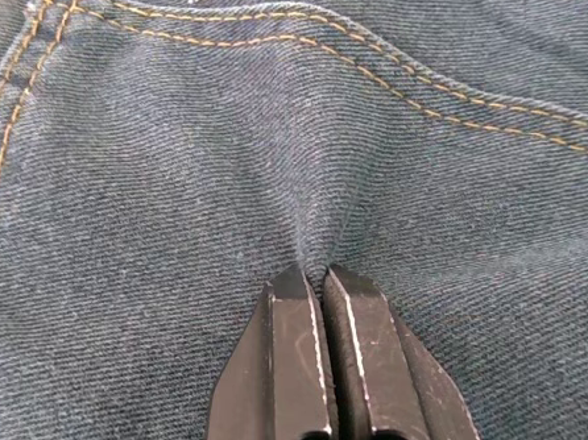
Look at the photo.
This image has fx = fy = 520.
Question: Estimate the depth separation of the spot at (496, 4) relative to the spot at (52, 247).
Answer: 0.9 in

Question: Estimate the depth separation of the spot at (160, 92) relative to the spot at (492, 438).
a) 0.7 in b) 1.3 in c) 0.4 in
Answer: b) 1.3 in

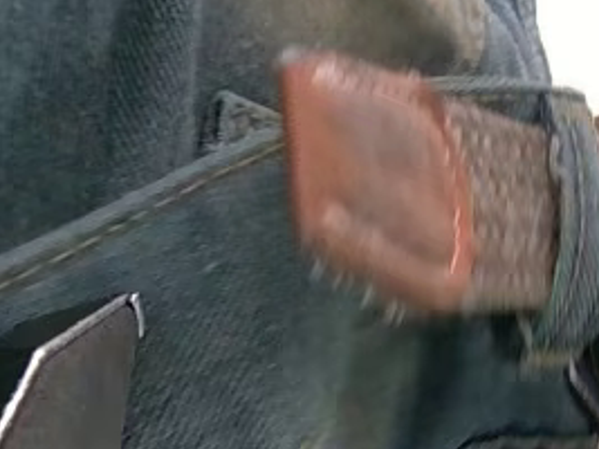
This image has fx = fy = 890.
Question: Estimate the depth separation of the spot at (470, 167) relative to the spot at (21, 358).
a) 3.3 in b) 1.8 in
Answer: b) 1.8 in

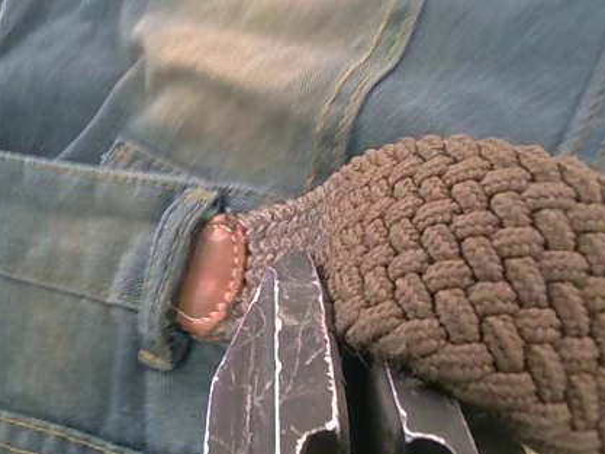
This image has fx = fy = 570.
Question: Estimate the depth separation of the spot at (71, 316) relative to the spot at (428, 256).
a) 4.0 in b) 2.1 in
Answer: a) 4.0 in

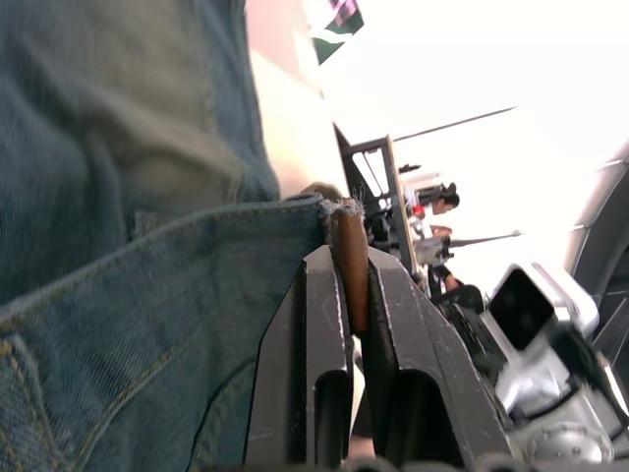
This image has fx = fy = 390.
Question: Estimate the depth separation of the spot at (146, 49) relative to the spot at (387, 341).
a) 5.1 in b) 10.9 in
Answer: a) 5.1 in

